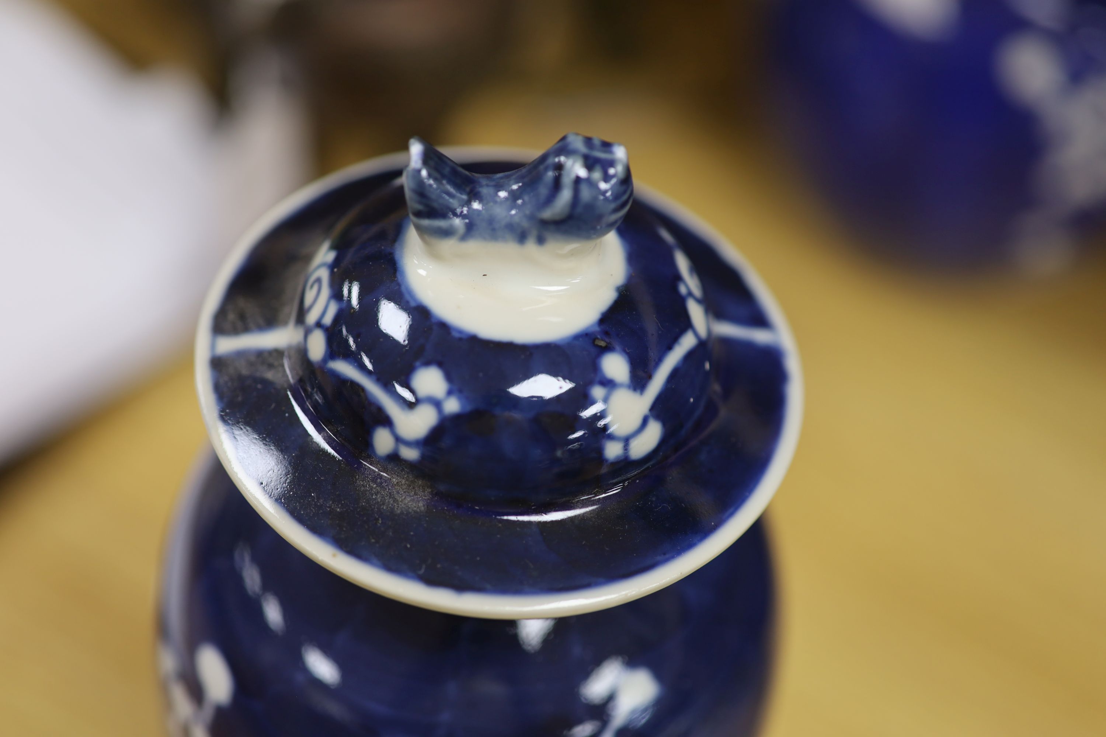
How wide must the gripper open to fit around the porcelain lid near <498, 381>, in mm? Around 85 mm, I'd say.
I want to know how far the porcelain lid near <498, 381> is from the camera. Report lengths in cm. Its depth is about 20.2 cm.
